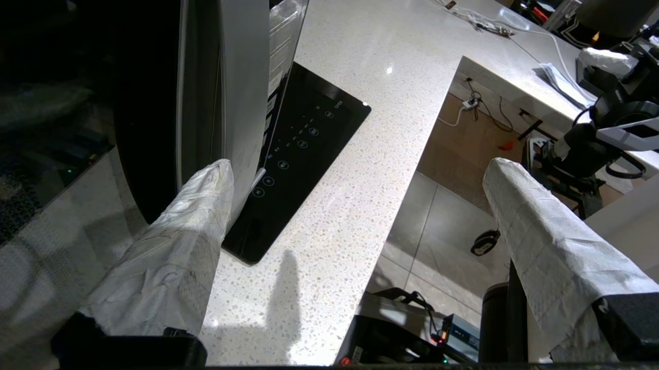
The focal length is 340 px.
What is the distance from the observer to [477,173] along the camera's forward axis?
1832mm

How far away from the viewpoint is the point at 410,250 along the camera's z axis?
137.7 centimetres

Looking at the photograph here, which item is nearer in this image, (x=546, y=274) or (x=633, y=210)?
(x=546, y=274)

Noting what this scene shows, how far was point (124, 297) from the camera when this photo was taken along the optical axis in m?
0.070

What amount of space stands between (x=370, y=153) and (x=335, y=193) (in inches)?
3.82

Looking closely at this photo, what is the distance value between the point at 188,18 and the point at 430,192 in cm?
161.1

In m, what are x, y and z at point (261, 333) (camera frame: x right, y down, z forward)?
(-0.057, 0.119, 0.273)

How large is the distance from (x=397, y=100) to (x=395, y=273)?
0.879 m

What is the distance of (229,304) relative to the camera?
0.913ft

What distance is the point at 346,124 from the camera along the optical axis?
465 millimetres

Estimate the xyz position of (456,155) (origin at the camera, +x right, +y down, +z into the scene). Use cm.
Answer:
(70.0, -18.9, 185.7)

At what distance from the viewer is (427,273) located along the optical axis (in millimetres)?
1346

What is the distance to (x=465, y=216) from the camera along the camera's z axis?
5.297 ft

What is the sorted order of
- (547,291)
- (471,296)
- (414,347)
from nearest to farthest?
1. (547,291)
2. (414,347)
3. (471,296)

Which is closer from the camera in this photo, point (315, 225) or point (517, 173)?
point (517, 173)

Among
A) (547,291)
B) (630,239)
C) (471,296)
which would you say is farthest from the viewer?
(471,296)

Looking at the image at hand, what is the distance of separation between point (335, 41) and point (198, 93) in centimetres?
54.6

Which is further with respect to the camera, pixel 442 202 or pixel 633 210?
pixel 442 202

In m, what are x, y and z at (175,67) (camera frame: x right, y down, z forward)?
(-0.050, -0.040, 0.108)

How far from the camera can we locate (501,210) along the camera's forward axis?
0.109 meters

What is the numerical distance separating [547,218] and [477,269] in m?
1.529

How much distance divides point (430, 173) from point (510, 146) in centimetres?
78.8

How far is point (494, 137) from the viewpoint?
209.5cm
